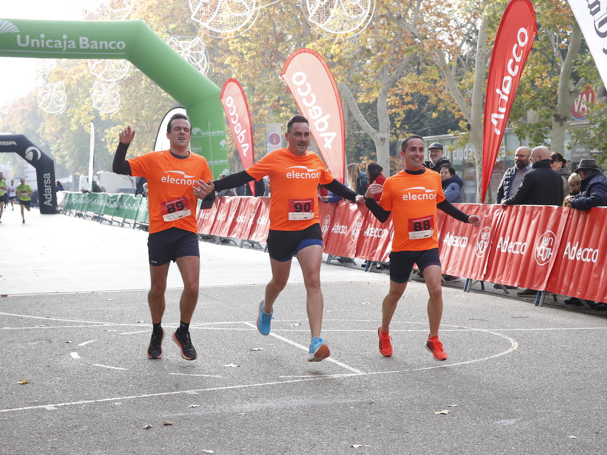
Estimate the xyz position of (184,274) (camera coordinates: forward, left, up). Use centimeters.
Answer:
(677, 97, -38)

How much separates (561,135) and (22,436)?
20.8m

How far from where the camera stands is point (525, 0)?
1229 centimetres

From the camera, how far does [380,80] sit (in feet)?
116

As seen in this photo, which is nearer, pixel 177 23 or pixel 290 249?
pixel 290 249

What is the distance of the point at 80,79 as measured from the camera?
256 ft

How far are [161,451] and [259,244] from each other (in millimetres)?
15950

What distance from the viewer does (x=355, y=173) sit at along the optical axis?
49.1 ft

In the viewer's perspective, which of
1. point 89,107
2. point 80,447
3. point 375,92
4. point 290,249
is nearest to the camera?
point 80,447

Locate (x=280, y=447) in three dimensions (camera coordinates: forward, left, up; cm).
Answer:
(444, 12, -118)

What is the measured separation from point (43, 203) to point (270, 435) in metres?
40.8

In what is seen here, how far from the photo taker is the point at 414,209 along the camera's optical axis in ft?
22.9

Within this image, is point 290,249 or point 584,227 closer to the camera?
point 290,249

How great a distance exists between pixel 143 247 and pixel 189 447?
16.1m

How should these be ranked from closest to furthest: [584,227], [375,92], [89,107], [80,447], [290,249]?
1. [80,447]
2. [290,249]
3. [584,227]
4. [375,92]
5. [89,107]

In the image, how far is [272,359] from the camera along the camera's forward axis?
6882mm

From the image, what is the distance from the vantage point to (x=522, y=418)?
5.01 meters

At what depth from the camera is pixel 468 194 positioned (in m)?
46.0

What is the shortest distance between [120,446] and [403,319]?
16.6 feet

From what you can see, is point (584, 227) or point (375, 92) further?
point (375, 92)

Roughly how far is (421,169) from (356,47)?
86.0ft

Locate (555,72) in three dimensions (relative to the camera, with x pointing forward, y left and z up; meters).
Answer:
(42.02, -12.69, 7.82)

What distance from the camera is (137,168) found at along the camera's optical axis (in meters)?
6.68
